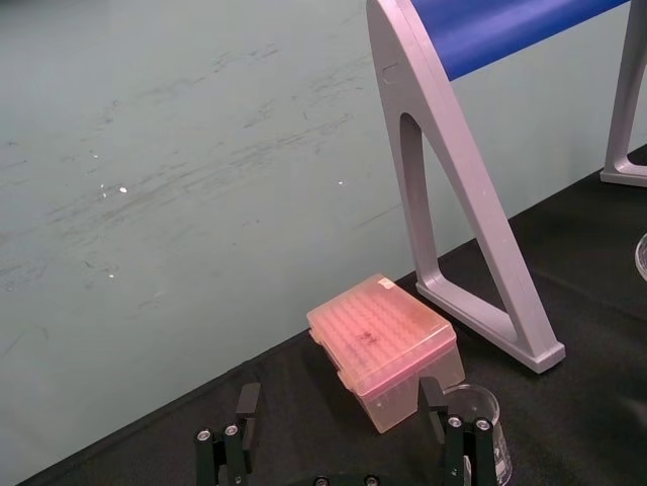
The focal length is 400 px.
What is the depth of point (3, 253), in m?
0.59
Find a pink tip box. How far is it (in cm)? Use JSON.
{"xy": [382, 338], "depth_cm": 28.6}
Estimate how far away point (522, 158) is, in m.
0.80
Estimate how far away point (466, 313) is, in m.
0.33
